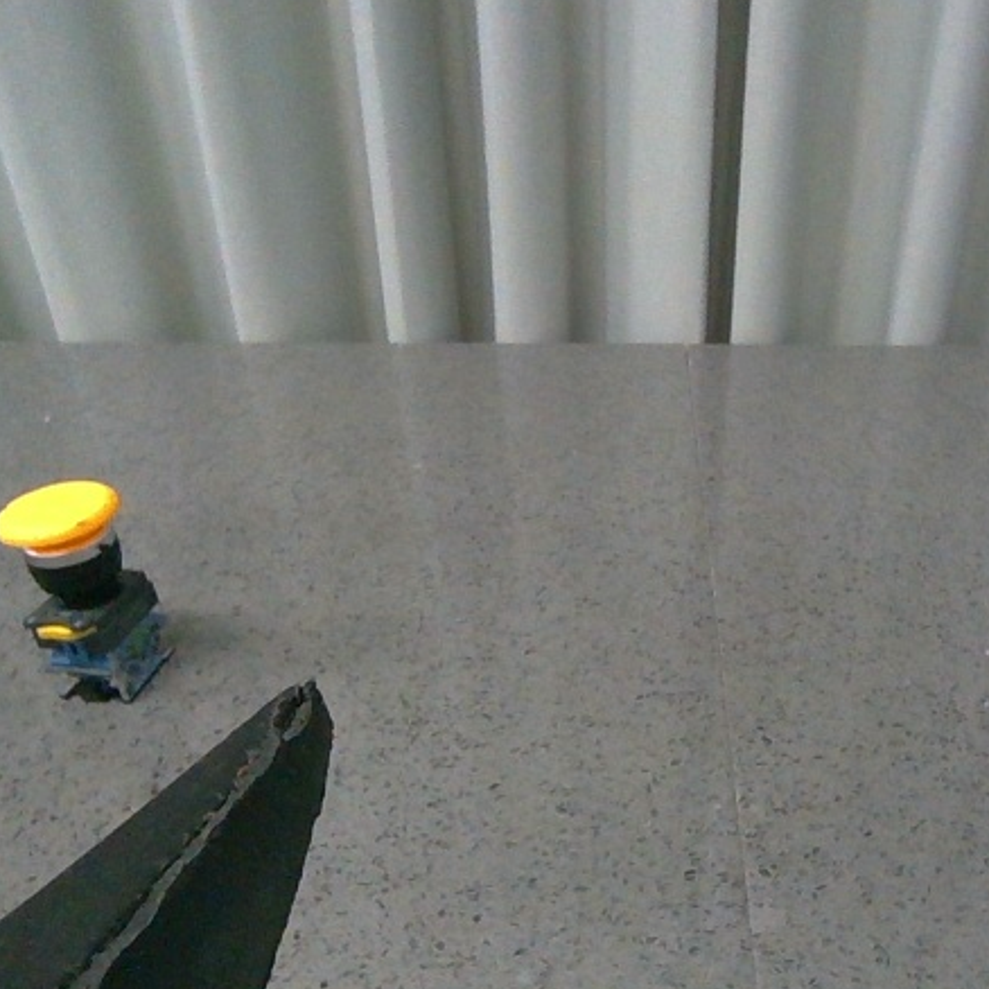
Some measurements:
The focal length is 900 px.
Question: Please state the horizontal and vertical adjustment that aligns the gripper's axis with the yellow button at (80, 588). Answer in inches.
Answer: It's 7.4in left and 4.4in down.

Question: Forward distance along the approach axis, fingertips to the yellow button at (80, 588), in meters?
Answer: 0.180m from the fingertips.

